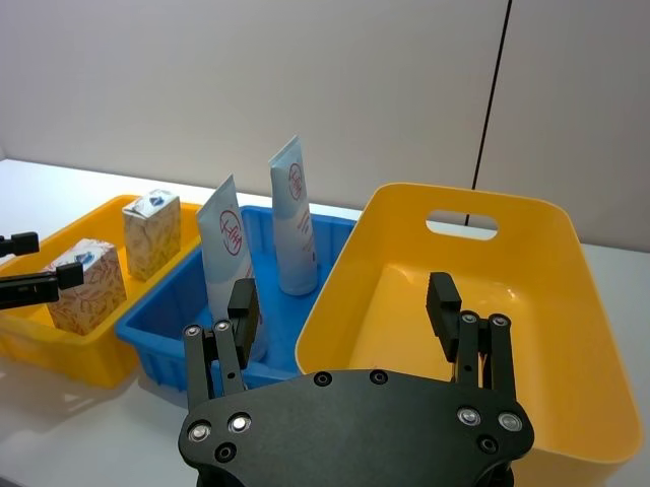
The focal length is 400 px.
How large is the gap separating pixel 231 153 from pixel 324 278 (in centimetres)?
31.6

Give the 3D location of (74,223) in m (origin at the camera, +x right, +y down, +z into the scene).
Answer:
(-0.302, -0.021, 0.474)

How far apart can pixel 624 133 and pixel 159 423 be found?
23.99 inches

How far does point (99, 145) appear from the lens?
2.478ft

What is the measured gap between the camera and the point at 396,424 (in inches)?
4.20

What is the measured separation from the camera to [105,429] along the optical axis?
333mm

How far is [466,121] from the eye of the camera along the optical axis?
542 millimetres

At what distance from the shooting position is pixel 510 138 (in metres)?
0.535

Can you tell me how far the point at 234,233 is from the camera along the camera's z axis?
32.0cm

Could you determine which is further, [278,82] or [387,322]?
[278,82]

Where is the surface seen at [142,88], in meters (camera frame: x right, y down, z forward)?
(-0.309, -0.256, 0.664)

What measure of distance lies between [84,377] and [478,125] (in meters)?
0.543

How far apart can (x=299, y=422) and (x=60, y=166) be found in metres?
0.881

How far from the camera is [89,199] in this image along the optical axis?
2.241ft

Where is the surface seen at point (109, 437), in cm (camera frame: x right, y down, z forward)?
(-18.1, 16.4, 32.8)

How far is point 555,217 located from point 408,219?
146 mm

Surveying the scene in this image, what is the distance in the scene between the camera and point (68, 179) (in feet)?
2.452

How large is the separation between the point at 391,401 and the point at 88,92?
796 millimetres

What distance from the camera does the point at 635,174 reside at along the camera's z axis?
20.03 inches

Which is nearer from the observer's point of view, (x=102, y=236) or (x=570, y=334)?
(x=570, y=334)

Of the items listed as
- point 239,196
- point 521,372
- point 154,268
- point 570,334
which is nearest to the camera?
point 570,334

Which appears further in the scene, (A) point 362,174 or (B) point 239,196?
(B) point 239,196

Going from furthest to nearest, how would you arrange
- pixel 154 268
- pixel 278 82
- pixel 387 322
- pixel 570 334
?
pixel 278 82
pixel 154 268
pixel 387 322
pixel 570 334
